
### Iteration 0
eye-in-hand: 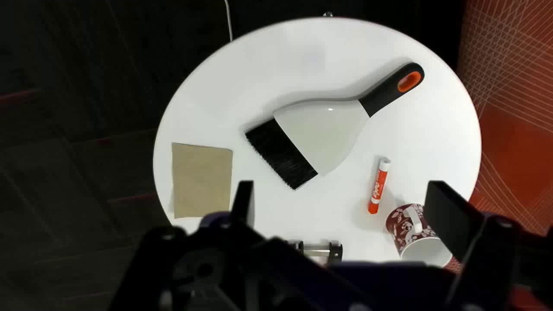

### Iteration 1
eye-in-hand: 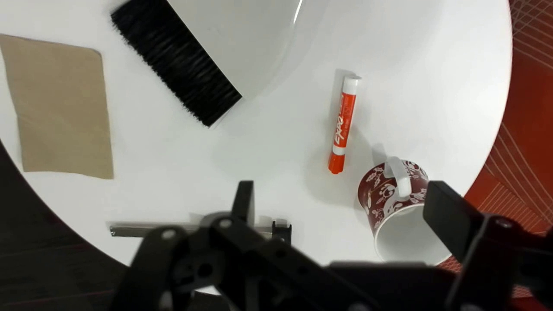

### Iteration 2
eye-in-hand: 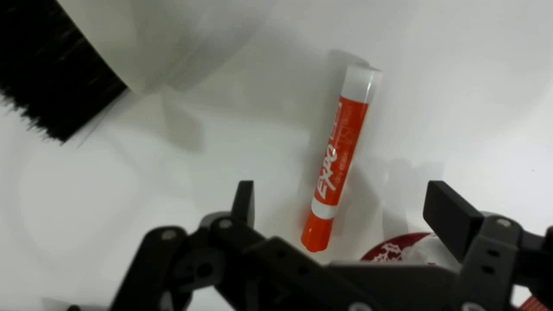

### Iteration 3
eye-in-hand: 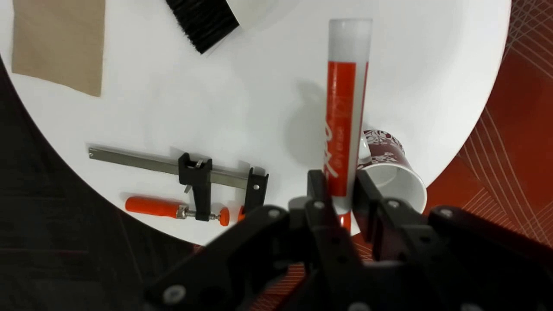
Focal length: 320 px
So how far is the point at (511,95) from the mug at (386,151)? 483 millimeters
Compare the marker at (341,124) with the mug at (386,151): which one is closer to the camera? the marker
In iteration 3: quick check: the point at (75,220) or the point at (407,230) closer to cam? the point at (407,230)
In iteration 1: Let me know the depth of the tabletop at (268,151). 391 millimeters
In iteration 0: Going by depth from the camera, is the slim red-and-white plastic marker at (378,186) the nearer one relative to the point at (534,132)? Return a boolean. true
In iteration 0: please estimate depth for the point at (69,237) 1646 millimeters
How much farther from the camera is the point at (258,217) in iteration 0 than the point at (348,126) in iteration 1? 285 millimeters
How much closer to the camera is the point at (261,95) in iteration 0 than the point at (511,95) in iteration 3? 145 millimeters
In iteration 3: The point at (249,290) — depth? 107 millimeters
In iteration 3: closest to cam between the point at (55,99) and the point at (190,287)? the point at (190,287)
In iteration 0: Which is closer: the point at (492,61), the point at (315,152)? the point at (315,152)
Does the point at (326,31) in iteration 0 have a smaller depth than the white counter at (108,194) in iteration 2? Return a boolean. false
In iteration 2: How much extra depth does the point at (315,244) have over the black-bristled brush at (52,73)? 46 millimeters
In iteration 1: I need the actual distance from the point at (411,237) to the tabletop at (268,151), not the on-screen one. 208 millimeters
